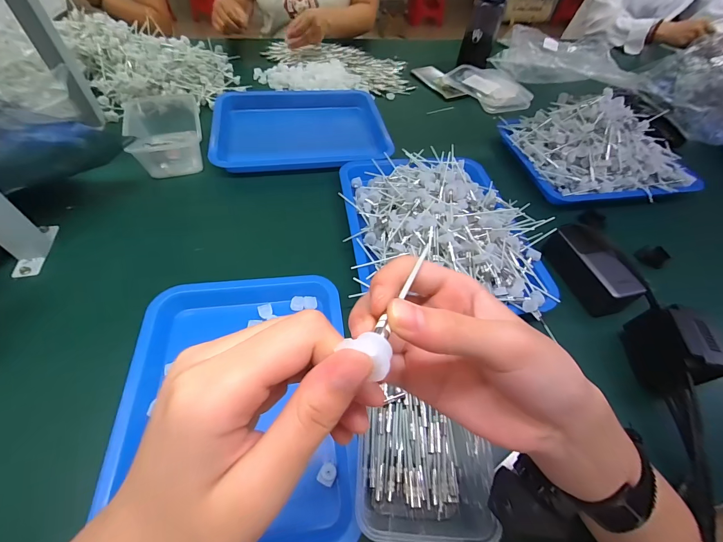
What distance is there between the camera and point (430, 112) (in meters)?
0.757

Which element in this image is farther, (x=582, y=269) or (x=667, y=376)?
(x=582, y=269)

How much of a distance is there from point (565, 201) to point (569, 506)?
1.637 ft

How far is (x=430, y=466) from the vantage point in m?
0.317

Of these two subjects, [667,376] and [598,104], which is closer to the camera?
[667,376]

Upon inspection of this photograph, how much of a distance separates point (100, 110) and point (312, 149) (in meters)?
0.423

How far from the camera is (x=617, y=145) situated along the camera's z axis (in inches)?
22.76

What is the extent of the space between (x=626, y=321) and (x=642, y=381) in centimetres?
7.7

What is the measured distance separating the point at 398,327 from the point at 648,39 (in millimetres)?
1552

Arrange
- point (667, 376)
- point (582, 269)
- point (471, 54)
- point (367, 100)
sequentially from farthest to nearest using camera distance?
point (471, 54)
point (367, 100)
point (582, 269)
point (667, 376)

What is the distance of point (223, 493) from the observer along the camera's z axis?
0.323 feet

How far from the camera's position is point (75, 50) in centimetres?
68.2

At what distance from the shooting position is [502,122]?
2.294 feet

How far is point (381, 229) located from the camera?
1.515 ft

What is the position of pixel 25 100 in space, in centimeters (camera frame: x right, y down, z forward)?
(-56.7, -28.7, 54.3)

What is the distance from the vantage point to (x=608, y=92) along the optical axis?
57.0 cm

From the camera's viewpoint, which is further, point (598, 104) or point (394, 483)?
point (598, 104)

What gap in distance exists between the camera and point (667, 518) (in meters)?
0.240

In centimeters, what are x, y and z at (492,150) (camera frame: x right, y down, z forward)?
(27.5, -25.4, 67.8)

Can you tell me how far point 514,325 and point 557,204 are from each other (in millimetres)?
542

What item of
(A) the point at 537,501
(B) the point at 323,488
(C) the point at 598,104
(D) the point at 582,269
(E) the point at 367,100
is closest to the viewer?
(A) the point at 537,501

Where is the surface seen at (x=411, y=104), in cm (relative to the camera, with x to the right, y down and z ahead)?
(12.2, -40.4, 78.2)

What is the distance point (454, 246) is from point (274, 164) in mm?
375
